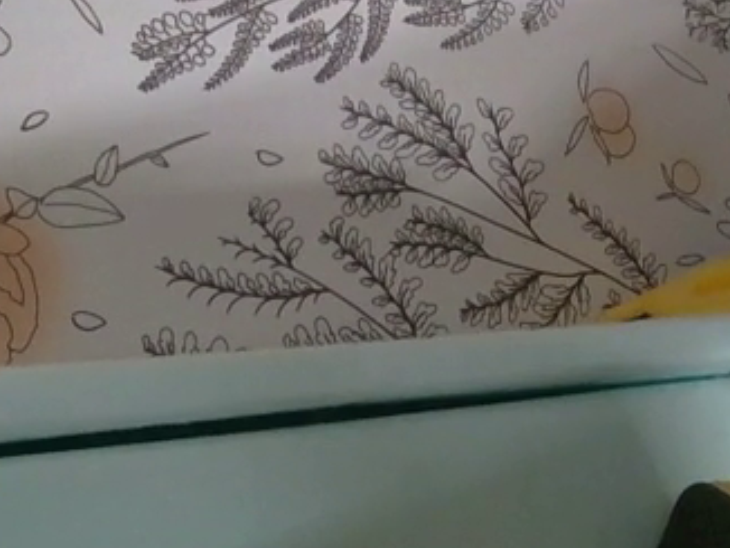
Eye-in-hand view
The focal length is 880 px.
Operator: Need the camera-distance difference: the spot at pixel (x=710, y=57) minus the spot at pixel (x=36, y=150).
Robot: The spot at pixel (x=710, y=57) is 6.0 centimeters farther back.
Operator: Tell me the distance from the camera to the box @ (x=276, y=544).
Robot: Roughly 8.3 centimeters.
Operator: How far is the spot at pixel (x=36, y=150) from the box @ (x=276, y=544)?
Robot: About 6.9 centimeters, straight-line.
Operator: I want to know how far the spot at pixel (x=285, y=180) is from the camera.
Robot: Looks like 13.7 centimeters.
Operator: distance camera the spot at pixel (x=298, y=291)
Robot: The depth is 13.5 centimeters.
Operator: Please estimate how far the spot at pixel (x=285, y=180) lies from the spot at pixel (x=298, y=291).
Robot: Straight line: 1.8 centimeters.
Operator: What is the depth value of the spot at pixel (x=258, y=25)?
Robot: Roughly 13.8 centimeters from the viewpoint.
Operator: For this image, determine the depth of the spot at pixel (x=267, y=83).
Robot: The spot at pixel (x=267, y=83) sits about 13.7 centimeters away.
